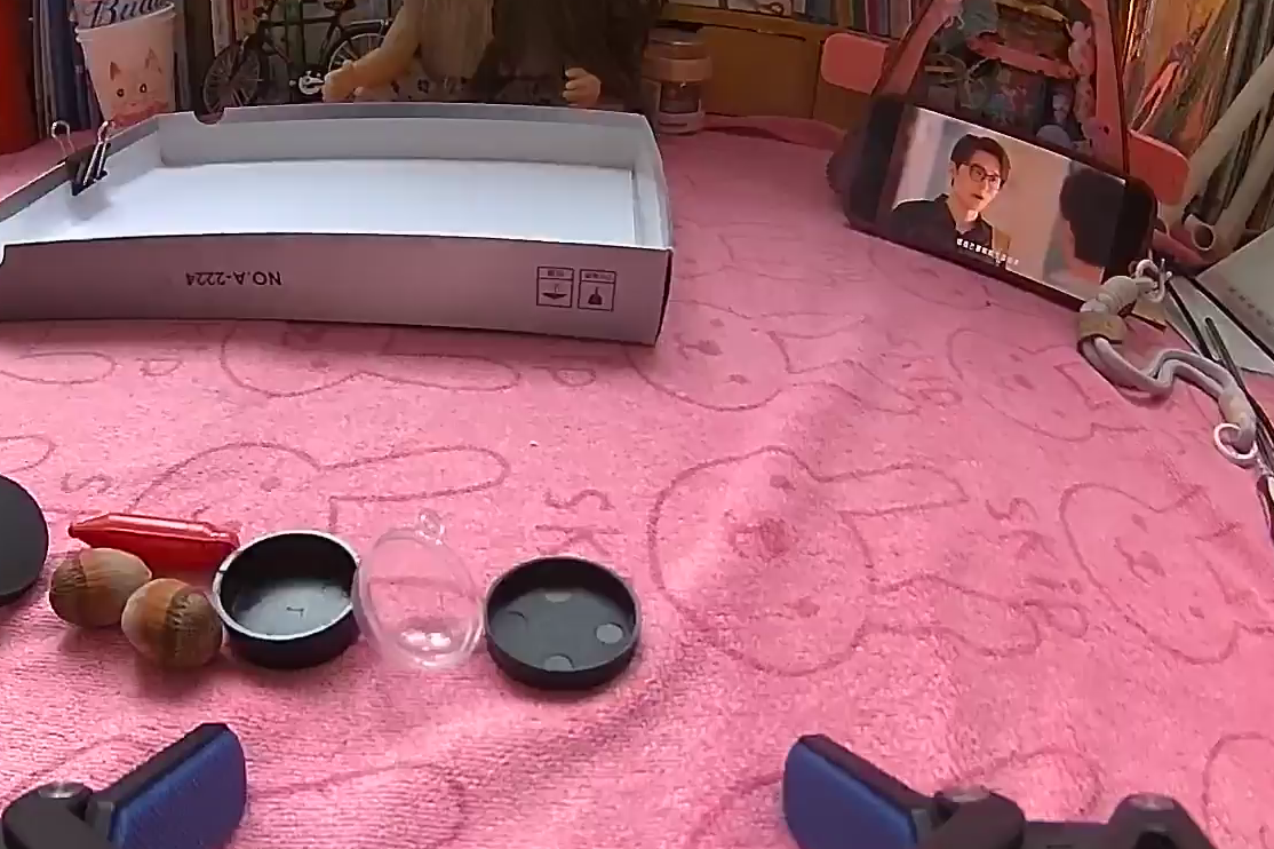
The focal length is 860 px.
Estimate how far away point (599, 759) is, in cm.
16.2
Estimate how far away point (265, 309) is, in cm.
29.0
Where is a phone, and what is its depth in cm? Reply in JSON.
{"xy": [934, 183], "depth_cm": 38.2}
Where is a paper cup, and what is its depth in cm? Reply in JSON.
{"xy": [128, 54], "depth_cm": 49.6}
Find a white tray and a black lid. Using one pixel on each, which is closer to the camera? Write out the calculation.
White tray: at (293, 250), depth: about 27.4 cm
Black lid: at (560, 617), depth: about 18.7 cm
Compare the depths: 18.7 < 27.4
Closer to the camera: black lid
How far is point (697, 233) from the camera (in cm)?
38.2
